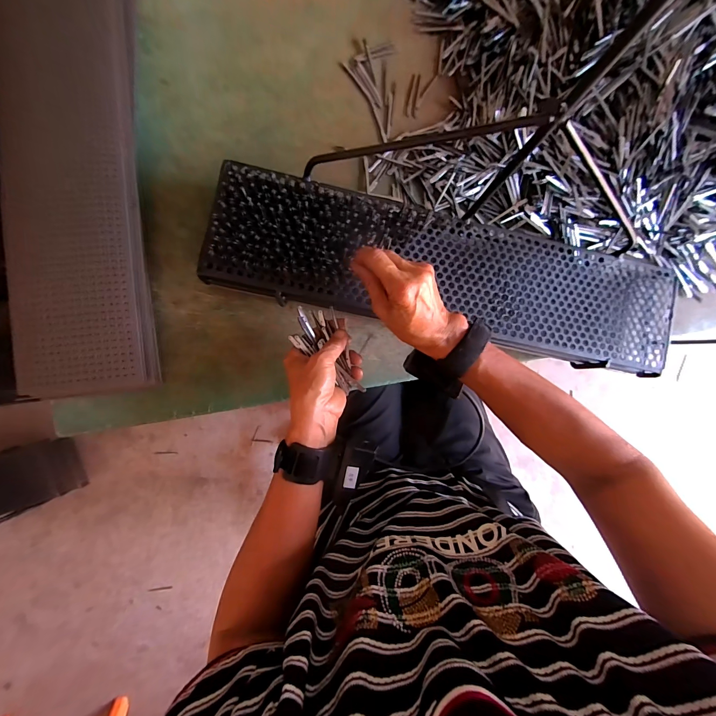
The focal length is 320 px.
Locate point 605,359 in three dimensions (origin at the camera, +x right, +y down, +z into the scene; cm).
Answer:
(31.9, 0.2, 41.8)

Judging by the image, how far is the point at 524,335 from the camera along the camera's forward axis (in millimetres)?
412

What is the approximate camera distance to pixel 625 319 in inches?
16.62

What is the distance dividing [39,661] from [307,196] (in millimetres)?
1394

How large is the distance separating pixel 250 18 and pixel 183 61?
0.378ft

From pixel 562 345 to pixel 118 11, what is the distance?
0.71 metres

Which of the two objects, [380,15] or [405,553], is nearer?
[405,553]

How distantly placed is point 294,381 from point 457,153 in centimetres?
39.6

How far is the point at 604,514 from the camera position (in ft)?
0.90

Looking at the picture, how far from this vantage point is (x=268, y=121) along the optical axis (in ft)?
1.51

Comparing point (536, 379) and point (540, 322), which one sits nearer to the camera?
point (536, 379)

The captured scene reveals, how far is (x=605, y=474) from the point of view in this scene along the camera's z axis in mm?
281

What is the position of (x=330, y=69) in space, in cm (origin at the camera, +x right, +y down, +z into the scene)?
(-4.0, -41.3, 46.5)

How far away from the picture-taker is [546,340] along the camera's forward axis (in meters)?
0.41

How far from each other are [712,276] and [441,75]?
1.693 feet

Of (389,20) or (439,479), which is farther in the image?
(389,20)

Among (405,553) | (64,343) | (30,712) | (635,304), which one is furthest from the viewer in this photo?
(30,712)

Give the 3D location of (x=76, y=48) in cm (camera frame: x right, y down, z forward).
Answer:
(-33.4, -36.8, 38.5)

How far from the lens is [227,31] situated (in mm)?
459

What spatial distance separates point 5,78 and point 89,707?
4.499 feet

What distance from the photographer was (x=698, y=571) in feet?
0.67

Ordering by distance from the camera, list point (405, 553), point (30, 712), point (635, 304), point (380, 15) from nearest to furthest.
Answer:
1. point (405, 553)
2. point (635, 304)
3. point (380, 15)
4. point (30, 712)

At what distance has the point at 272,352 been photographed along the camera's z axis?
1.440ft
